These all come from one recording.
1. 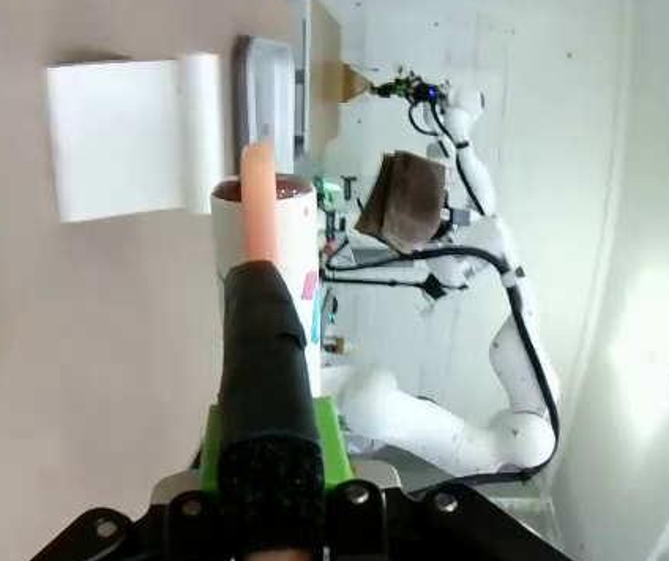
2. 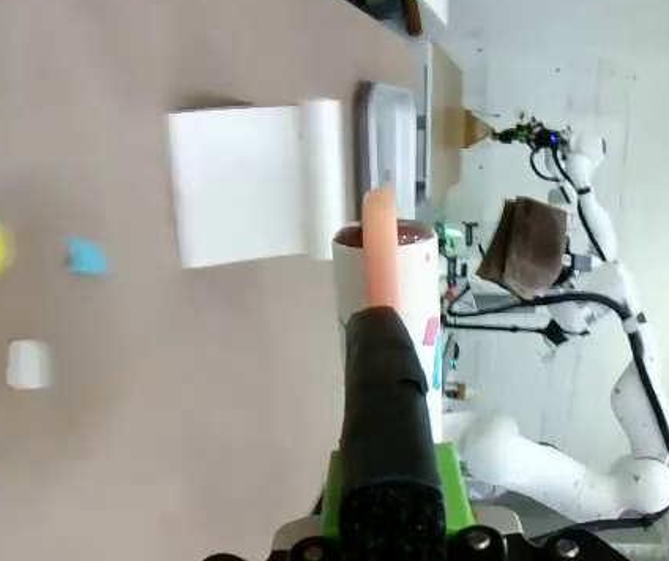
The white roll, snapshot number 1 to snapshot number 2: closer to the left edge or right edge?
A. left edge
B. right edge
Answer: B
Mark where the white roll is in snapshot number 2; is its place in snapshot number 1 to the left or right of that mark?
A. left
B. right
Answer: A
